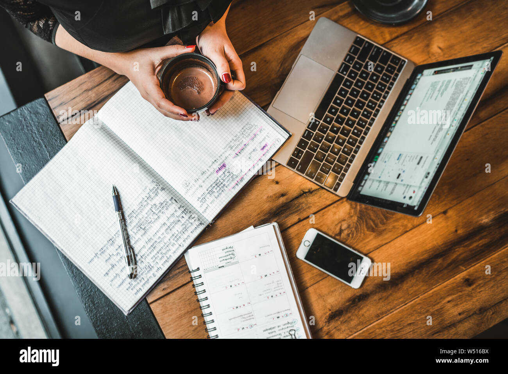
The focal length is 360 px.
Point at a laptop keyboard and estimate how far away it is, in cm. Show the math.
Location: (346, 113)
Endpoints: (311, 178), (382, 48)
Apparent span = sqrt((382 - 311)**2 + (178 - 48)**2) = 148 px
Physical span ~ 27.0 cm
Depth = focal length * physical span / apparent span = 360 * 27.0 / 148 = 65.7 cm
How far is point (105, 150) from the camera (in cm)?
61.1
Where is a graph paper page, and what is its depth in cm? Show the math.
Location: (96, 219)
Endpoints: (52, 160), (167, 268)
Apparent span = sqrt((167 - 52)**2 + (268 - 160)**2) = 158 px
Physical span ~ 27.1 cm
Depth = focal length * physical span / apparent span = 360 * 27.1 / 158 = 61.7 cm
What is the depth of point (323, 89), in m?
0.651
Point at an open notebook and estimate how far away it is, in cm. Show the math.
Location: (145, 184)
Endpoints: (47, 237), (271, 119)
Apparent span = sqrt((271 - 47)**2 + (237 - 119)**2) = 253 px
Physical span ~ 43.5 cm
Depth = focal length * physical span / apparent span = 360 * 43.5 / 253 = 61.9 cm
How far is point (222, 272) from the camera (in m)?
0.616
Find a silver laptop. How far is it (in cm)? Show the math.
Location: (336, 104)
Endpoints: (312, 179), (359, 35)
Apparent span = sqrt((359 - 312)**2 + (179 - 35)**2) = 151 px
Physical span ~ 27.6 cm
Depth = focal length * physical span / apparent span = 360 * 27.6 / 151 = 65.8 cm
